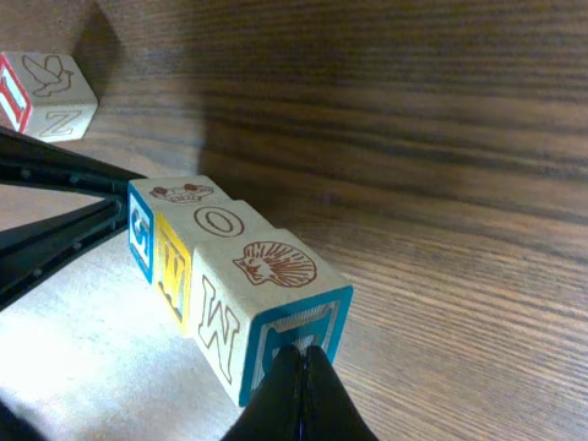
<question>Taking the point at (298, 319) as the reference, how far behind it is the point at (310, 105) in depth?</question>
<answer>approx. 1.4 inches</answer>
<question>Taking the point at (500, 165) as the reference, how far behind it is the point at (192, 195) in depth?</question>
<answer>approx. 1.5 inches</answer>
<question>Taking the point at (446, 22) as the reference, how far behind it is the point at (377, 322) in depth?</question>
<answer>approx. 1.3 inches</answer>
<question>Estimate the distance from the camera to the point at (194, 244).</question>
<answer>approx. 4.3 inches</answer>
<question>In three-dimensional space, how far apart are the point at (446, 22) and the point at (377, 322)?</question>
<answer>approx. 3.6 inches</answer>
<question>Can you measure the point at (500, 165) to the point at (298, 319)?</question>
<answer>approx. 2.5 inches</answer>
